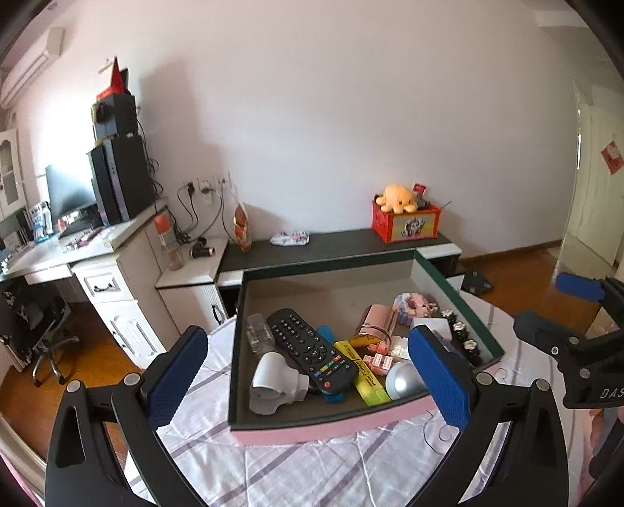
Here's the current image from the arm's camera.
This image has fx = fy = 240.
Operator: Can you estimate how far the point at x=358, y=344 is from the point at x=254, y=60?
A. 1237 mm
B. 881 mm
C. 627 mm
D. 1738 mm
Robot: A.
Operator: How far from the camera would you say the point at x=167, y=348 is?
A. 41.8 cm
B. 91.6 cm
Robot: B.
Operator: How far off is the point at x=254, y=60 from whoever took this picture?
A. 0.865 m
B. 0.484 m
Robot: A.
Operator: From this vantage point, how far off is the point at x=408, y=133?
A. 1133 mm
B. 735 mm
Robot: A.
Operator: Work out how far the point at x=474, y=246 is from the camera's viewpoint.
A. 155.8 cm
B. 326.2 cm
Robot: A.
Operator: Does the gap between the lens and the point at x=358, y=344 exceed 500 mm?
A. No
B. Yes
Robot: A.
